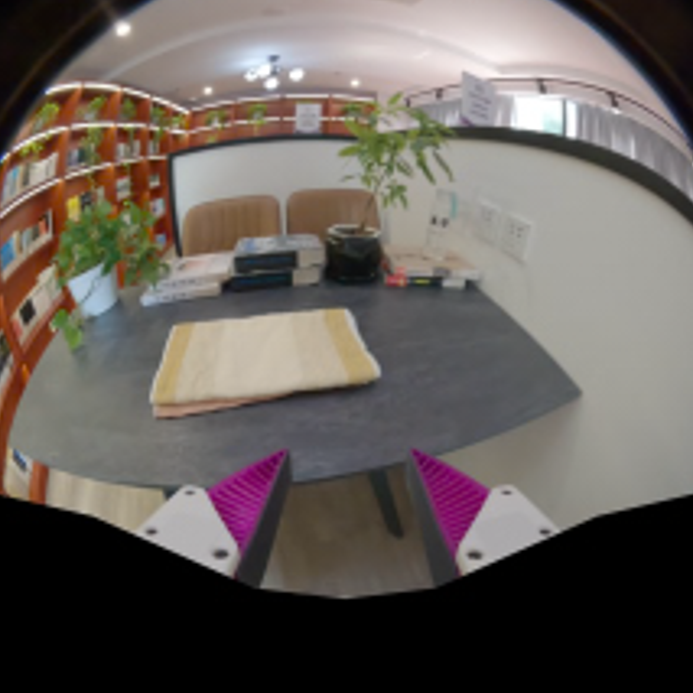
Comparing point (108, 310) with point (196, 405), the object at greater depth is point (108, 310).
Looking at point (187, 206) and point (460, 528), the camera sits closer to point (460, 528).
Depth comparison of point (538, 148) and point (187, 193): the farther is point (187, 193).
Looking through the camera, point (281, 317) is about 51.4cm away.
